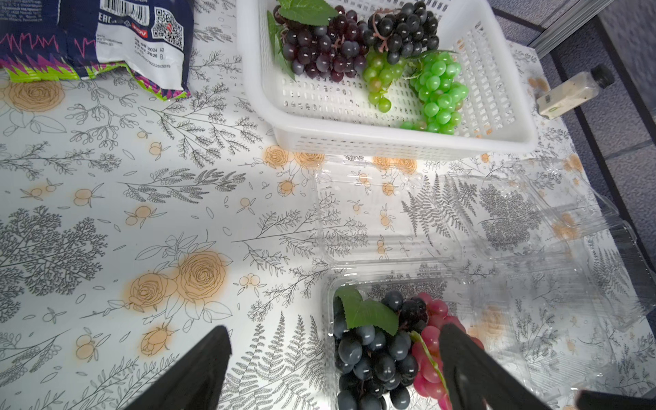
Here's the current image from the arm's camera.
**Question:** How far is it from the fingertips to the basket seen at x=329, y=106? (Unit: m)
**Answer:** 0.284 metres

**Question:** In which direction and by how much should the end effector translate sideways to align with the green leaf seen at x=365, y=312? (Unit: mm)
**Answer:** 30 millimetres right

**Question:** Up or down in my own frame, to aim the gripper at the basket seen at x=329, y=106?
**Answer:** up

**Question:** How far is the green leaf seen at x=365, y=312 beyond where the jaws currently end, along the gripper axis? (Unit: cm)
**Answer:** 7.8 centimetres

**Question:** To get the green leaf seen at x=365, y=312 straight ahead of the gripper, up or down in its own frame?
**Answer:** down

